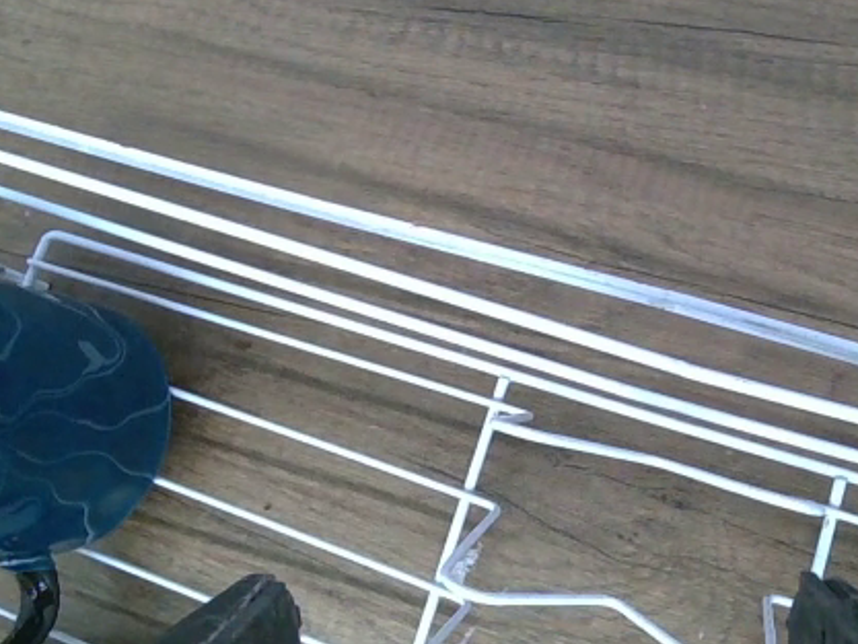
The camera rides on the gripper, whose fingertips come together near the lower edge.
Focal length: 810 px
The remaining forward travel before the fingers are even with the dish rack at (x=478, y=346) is 15.3 centimeters.
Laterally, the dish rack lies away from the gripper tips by 2.0 centimeters left.
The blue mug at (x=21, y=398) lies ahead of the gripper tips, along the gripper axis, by 12.1 centimeters.
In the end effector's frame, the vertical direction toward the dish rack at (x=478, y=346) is down.
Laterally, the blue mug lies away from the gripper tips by 14.6 centimeters left.
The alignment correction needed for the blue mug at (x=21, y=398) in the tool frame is 14.6 centimeters left and 3.9 centimeters down.
